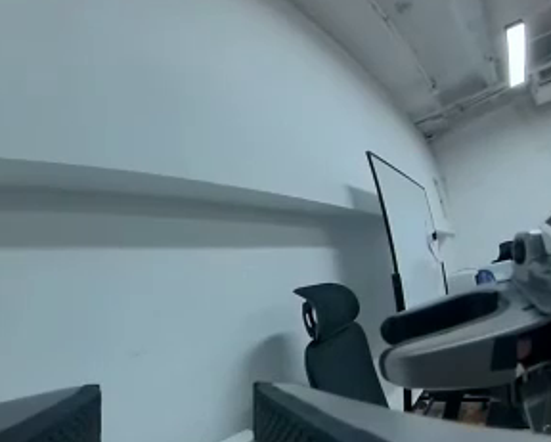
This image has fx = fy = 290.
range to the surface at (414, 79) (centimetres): 334
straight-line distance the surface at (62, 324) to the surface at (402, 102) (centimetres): 432
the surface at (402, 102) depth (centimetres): 379
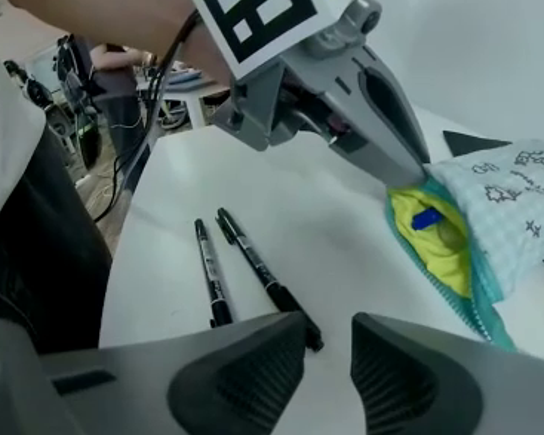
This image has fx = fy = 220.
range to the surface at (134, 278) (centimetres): 18
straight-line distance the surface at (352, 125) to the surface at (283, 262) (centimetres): 11
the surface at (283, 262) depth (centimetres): 17
